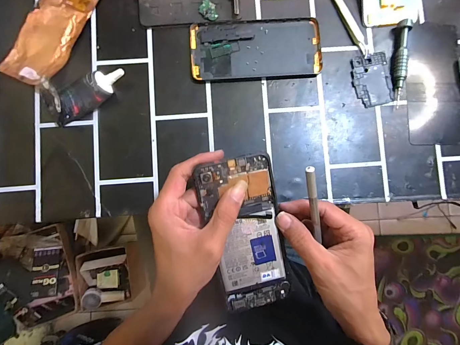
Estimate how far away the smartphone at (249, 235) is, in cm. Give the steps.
Edges: (229, 158), (259, 306)
Physical size across the view ≈ 14.8 cm
Size in the image = √((259 − 229)² + (306 − 158)²) = 151 px
Focal length ≈ 270 px
Distance = focal length × physical size / size in the image = 270 × 14.8 / 151 = 26.5 cm
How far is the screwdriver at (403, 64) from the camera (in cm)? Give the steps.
Edges: (405, 19), (394, 109)
Physical size across the view ≈ 11.3 cm
Size in the image = √((405 − 394)² + (109 − 19)²) = 91 px
Distance = focal length × physical size / size in the image = 270 × 11.3 / 91 = 33.5 cm
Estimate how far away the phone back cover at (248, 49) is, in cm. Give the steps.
Edges: (190, 53), (321, 46)
Physical size across the view ≈ 16.6 cm
Size in the image = √((321 − 190)² + (53 − 46)²) = 131 px
Distance = focal length × physical size / size in the image = 270 × 16.6 / 131 = 34.2 cm
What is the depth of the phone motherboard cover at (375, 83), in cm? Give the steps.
Edges: (369, 54), (379, 105)
Physical size across the view ≈ 6.6 cm
Size in the image = √((379 − 369)² + (105 − 54)²) = 52 px
Distance = focal length × physical size / size in the image = 270 × 6.6 / 52 = 34.3 cm
